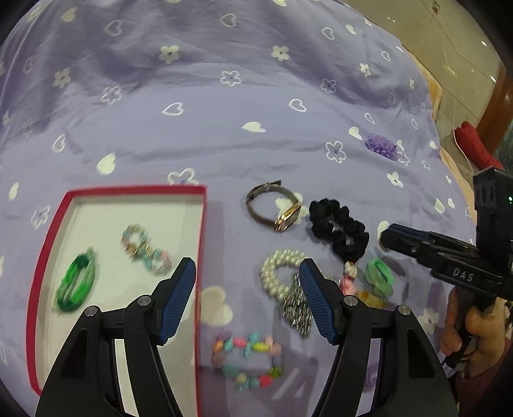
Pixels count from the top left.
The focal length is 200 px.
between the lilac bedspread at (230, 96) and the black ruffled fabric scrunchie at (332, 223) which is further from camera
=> The lilac bedspread is deeper.
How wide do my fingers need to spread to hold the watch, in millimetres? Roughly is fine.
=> Close to 63 mm.
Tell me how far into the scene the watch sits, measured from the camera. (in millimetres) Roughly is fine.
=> It's roughly 211 mm from the lens.
